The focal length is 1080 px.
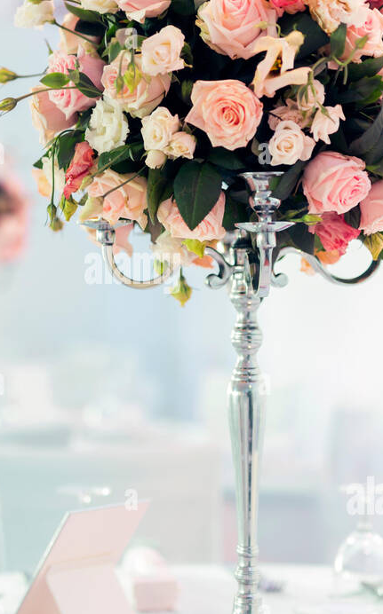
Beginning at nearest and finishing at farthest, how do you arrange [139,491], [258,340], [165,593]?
[258,340], [165,593], [139,491]

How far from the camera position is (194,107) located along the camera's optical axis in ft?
3.92

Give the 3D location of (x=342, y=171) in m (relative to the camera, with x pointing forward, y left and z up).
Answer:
(1.20, -0.17, 0.15)

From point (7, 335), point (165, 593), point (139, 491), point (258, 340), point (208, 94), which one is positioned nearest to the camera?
point (208, 94)

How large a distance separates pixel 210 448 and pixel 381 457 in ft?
6.73

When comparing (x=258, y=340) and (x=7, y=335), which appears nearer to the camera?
(x=258, y=340)

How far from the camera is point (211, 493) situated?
2.78 m

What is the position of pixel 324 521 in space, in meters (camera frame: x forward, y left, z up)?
(4.69, -0.57, -0.93)

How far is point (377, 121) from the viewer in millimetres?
1218

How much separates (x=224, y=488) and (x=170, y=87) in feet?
12.2

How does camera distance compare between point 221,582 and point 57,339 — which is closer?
point 221,582

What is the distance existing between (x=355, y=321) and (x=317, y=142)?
3.99 meters

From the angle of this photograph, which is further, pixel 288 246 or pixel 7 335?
pixel 7 335

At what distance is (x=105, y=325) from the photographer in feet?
29.6

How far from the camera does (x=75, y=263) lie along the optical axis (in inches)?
353

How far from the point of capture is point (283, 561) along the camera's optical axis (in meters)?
4.50

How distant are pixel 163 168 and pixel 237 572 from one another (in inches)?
20.8

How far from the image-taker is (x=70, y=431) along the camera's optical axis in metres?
3.36

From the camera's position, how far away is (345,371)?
17.3 feet

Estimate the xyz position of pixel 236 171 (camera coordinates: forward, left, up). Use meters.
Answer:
(1.25, -0.05, 0.16)

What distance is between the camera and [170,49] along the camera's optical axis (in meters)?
1.18

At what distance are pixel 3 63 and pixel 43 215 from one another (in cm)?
131

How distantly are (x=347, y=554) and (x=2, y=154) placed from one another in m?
2.77
